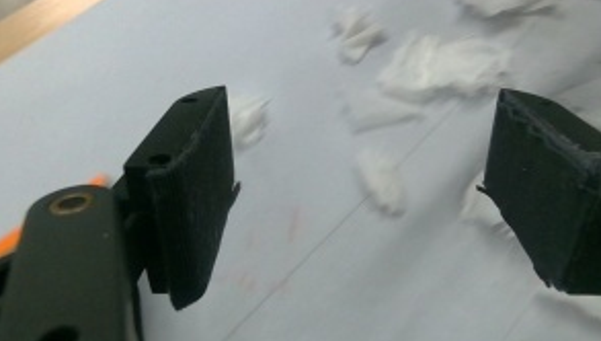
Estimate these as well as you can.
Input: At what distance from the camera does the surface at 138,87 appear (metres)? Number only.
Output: 0.319
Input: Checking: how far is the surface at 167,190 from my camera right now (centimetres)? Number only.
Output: 7.9
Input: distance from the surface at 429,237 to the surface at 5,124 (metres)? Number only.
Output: 0.297
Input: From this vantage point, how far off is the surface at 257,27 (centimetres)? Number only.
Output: 32.8
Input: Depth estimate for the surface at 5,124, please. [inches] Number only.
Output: 12.8
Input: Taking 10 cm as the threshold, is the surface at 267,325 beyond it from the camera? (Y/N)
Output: Y
